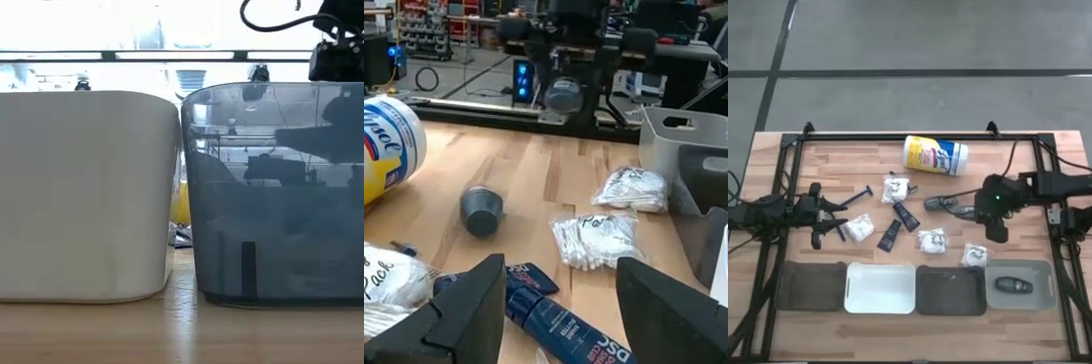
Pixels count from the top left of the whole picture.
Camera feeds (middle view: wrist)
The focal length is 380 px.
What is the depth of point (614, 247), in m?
0.364
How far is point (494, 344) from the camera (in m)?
0.088
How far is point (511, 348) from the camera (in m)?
0.276
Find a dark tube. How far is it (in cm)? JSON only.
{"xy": [577, 346], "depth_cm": 26.3}
